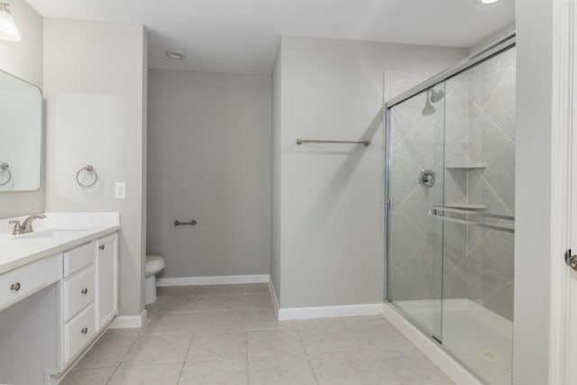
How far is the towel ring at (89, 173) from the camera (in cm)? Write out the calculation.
Edge pixels: (75, 176), (98, 176)
Real size ≈ 18.4 cm
Size in pixels = 98 − 75 = 23 px
Focal length ≈ 310 px
Depth = focal length × real size ÷ size in pixels = 310 × 18.4 ÷ 23 = 248.0 cm
